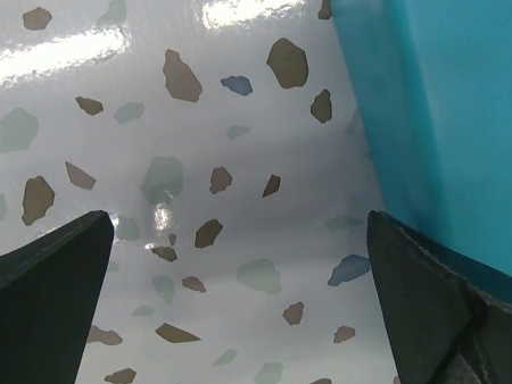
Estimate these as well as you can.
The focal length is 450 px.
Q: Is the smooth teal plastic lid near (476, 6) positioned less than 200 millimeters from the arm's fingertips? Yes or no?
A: yes
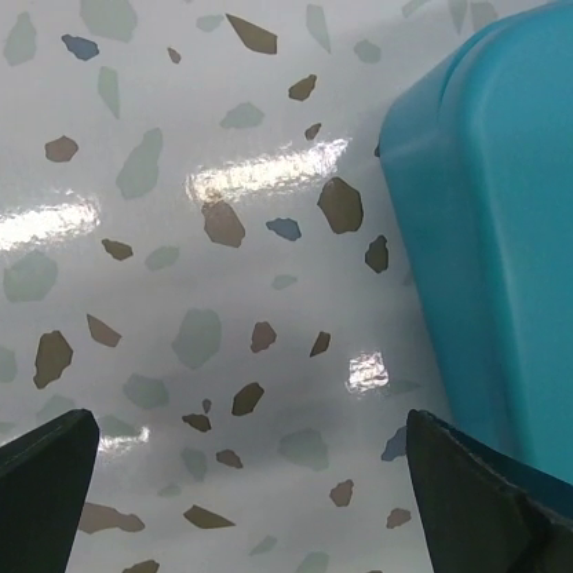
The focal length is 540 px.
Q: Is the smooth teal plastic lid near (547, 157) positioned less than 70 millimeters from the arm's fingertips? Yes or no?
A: no
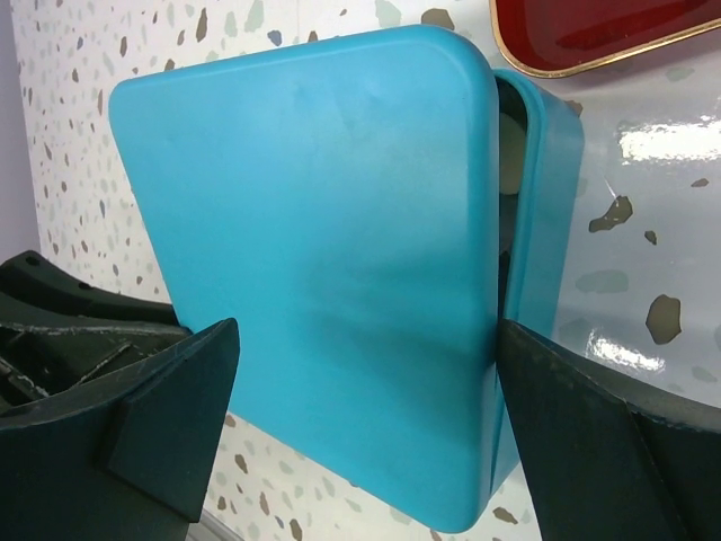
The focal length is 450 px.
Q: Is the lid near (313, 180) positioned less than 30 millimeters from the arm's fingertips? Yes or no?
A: no
